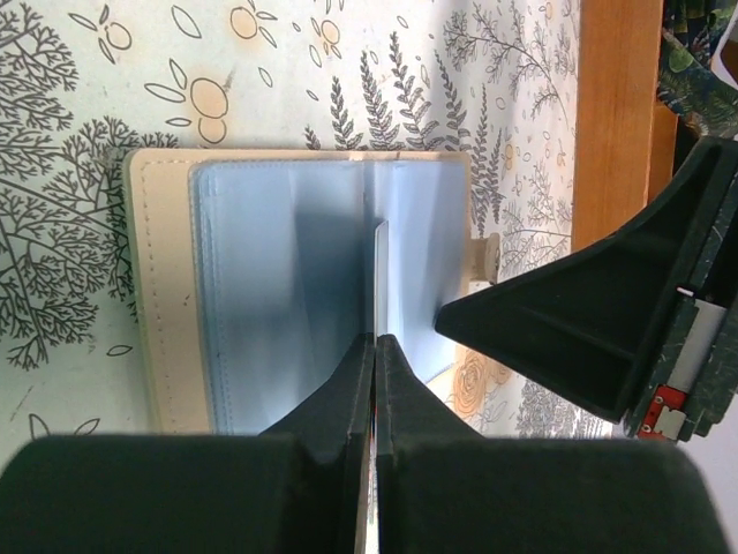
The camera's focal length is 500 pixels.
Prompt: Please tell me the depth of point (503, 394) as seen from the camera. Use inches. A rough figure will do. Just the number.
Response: 12

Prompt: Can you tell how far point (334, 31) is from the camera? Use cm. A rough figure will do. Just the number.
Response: 16

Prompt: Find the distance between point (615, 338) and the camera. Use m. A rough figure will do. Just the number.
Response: 0.18

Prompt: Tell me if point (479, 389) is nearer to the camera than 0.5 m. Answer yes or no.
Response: Yes.

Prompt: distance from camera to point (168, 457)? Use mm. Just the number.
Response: 33

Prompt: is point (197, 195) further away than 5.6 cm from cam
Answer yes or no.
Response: Yes.

